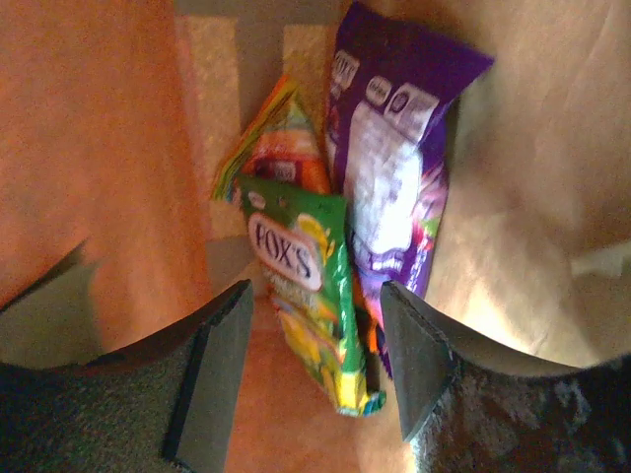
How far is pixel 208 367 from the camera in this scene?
90 millimetres

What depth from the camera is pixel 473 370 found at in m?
0.063

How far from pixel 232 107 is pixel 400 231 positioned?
17.3cm

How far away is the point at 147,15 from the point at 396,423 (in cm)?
27.0

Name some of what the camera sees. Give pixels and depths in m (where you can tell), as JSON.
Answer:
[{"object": "brown paper", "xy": [109, 129]}, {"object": "green packet", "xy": [307, 286], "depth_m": 0.241}, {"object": "purple packet", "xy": [394, 168], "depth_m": 0.158}, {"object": "orange packet", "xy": [281, 148], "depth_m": 0.241}]

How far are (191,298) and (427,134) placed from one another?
0.208 meters

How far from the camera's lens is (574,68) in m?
0.104

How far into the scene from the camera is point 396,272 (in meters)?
0.191

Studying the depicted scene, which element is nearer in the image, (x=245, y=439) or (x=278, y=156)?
(x=278, y=156)

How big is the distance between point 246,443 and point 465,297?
190mm

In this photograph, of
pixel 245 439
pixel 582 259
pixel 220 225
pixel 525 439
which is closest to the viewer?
pixel 525 439

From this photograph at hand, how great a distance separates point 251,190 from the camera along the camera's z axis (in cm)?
27.0

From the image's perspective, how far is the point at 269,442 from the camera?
0.870 ft

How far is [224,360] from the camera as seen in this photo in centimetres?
10.5

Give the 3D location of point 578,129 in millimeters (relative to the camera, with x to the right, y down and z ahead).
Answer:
(72, -31, 105)

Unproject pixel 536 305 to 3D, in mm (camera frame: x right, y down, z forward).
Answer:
(74, 22, 130)

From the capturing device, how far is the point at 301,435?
269 millimetres

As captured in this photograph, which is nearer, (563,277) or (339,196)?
(563,277)
